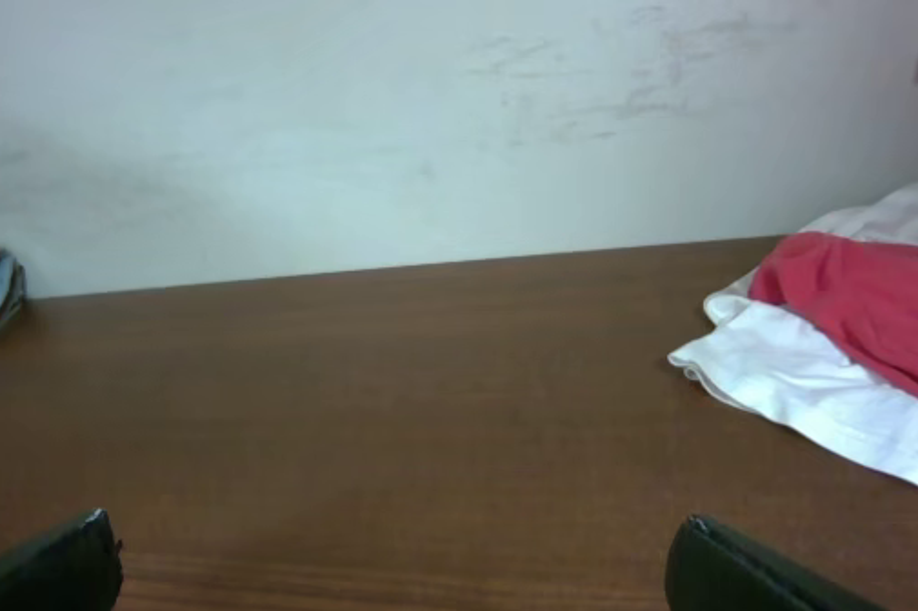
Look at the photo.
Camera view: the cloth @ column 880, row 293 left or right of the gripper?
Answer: Right.
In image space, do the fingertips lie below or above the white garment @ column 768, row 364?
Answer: Below.
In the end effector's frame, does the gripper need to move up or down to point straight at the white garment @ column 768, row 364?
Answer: Down.
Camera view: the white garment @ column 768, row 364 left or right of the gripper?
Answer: Right.
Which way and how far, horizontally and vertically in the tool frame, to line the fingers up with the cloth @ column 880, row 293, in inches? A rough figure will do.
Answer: Right by 13 inches and down by 3 inches.
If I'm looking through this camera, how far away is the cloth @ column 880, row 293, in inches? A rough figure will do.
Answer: Roughly 15 inches.
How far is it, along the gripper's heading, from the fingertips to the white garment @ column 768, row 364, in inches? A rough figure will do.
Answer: Roughly 10 inches.
